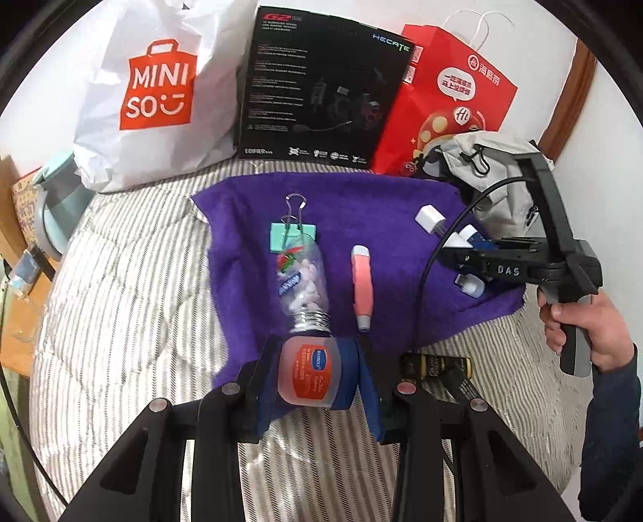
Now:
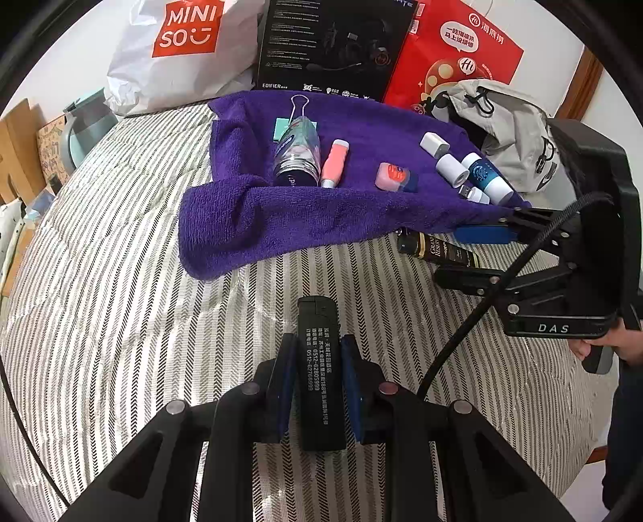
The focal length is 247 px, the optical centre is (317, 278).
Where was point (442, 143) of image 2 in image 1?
[439, 218]
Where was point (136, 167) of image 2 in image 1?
[126, 284]
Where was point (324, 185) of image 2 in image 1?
hidden
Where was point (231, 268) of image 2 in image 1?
hidden
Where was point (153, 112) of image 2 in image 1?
[129, 189]
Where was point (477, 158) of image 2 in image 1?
[473, 231]
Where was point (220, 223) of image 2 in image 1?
hidden
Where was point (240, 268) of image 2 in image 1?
[271, 422]
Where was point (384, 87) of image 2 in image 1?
[374, 145]
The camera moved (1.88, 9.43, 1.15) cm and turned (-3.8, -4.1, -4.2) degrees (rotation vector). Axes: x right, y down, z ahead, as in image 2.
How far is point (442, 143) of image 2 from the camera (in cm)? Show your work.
Match in image 1: (439, 218)
Lens distortion: too large to triangulate
Depth by eye ~ 25.5 cm
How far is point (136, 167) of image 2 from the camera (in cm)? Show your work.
Match in image 1: (126, 284)
Lens distortion: too large to triangulate
Depth by eye ~ 18.2 cm
